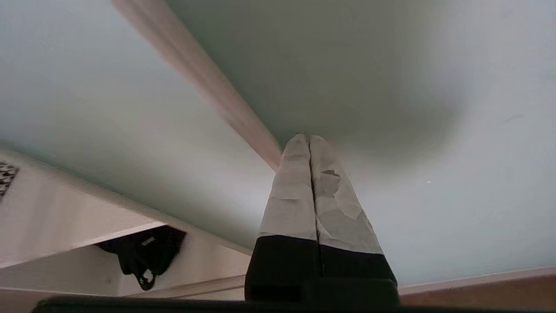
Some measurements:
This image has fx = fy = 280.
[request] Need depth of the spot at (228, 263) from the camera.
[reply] Roughly 83 centimeters.
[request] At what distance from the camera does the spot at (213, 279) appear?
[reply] That's 83 centimeters.
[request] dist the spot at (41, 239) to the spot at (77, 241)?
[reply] That's roughly 9 centimeters.
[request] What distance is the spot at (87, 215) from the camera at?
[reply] Approximately 44 centimeters.
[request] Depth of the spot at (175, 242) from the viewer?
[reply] Depth: 88 centimeters.
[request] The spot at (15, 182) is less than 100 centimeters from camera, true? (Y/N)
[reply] Y.
